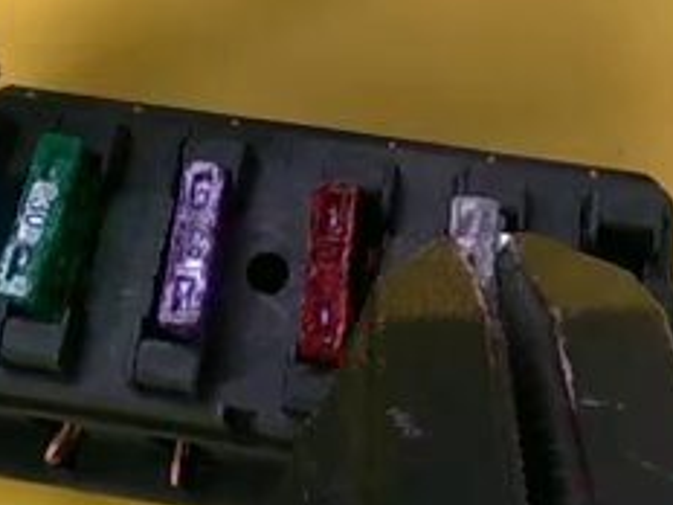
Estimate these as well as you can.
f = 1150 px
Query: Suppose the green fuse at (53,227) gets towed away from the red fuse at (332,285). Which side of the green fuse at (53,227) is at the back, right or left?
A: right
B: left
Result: A: right
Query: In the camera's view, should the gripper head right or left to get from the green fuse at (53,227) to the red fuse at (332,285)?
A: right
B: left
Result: A: right
